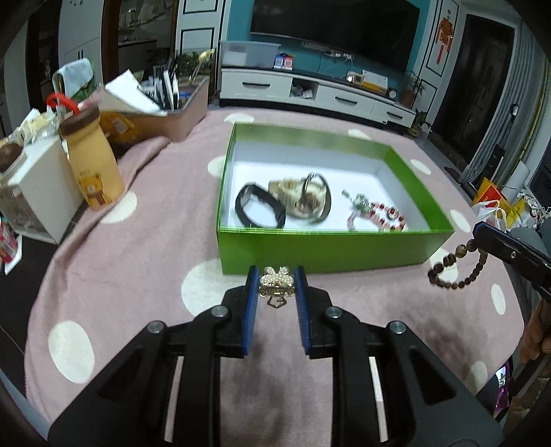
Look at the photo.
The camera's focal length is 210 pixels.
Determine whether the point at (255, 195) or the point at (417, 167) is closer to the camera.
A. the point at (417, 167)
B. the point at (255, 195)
B
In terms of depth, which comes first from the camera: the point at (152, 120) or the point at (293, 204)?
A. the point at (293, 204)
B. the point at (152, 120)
A
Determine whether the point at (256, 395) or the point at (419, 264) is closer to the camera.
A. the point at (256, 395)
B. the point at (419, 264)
A
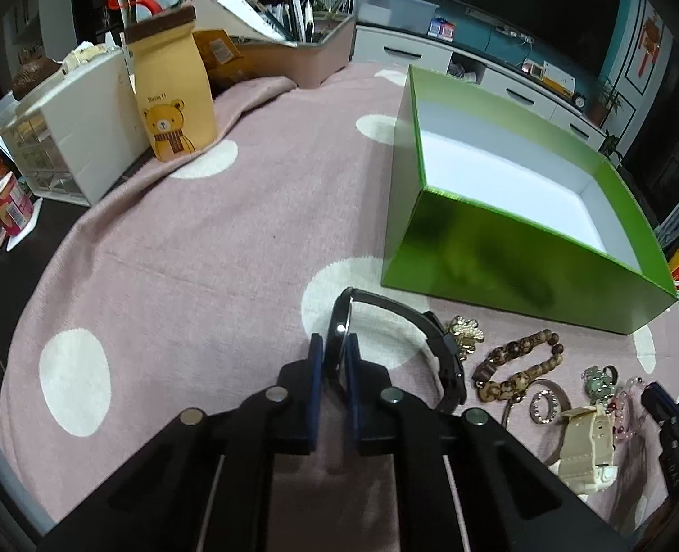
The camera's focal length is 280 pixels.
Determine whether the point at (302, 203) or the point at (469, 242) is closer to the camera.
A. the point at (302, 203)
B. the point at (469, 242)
B
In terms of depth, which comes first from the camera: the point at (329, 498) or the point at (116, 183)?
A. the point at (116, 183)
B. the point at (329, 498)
B
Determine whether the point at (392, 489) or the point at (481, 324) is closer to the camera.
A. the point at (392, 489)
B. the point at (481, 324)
A
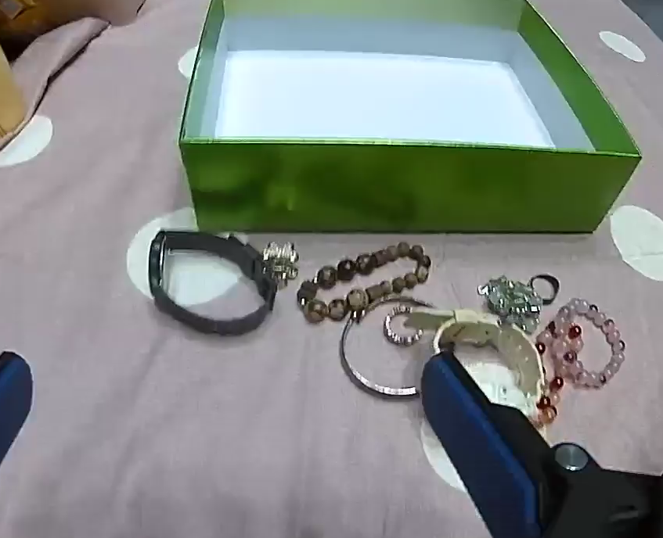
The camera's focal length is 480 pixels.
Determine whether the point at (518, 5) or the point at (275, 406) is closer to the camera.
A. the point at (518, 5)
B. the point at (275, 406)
B
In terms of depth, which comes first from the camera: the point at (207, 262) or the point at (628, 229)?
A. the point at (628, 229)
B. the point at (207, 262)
B
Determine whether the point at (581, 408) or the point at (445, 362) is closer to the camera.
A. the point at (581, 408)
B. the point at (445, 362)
B
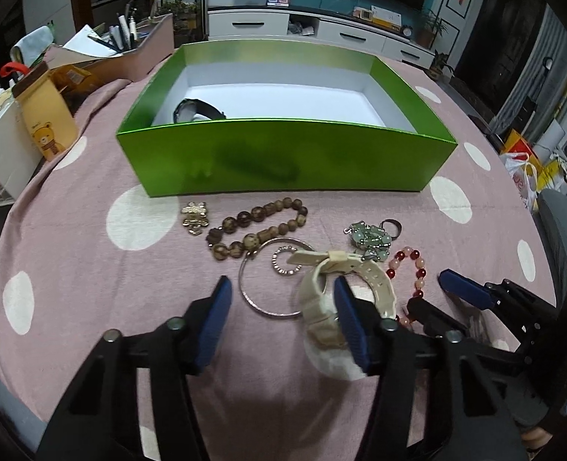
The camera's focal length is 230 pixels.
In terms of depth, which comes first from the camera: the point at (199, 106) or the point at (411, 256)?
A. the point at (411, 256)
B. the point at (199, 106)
A
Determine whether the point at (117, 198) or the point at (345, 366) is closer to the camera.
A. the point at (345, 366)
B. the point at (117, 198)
A
